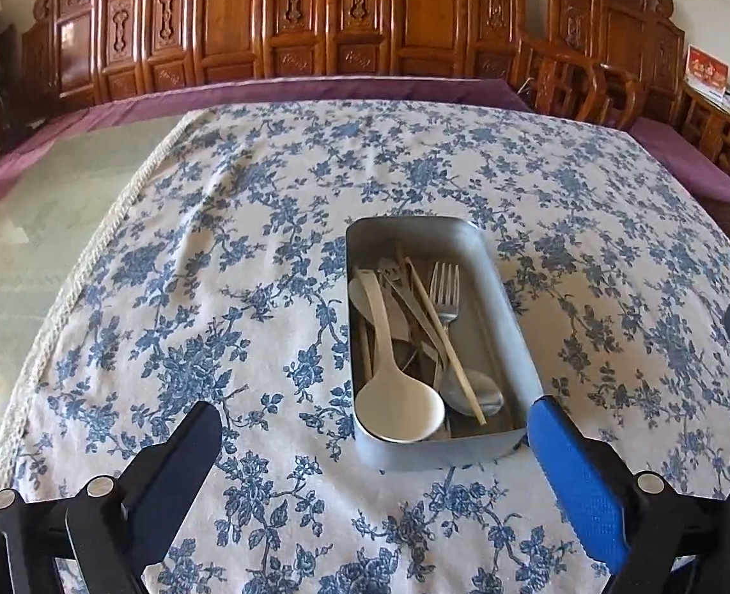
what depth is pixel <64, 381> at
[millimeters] Roughly 277 mm.
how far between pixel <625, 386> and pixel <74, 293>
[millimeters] Roughly 561 mm.
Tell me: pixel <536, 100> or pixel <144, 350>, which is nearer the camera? Pixel <144, 350>.
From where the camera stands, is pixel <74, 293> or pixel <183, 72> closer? Pixel <74, 293>.
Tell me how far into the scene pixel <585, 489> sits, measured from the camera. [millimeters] Roughly 76 mm.
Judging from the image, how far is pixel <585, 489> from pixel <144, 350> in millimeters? Roughly 336 mm.
